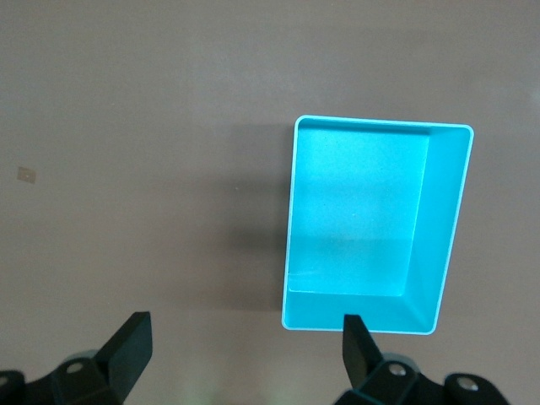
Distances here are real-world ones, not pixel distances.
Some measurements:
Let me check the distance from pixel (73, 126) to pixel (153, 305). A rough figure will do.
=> Around 34 centimeters
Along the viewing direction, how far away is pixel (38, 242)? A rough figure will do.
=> Around 57 centimeters
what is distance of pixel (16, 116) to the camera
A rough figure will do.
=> Around 52 centimeters
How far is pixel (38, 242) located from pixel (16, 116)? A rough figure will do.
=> Around 21 centimeters
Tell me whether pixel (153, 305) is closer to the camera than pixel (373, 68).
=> No
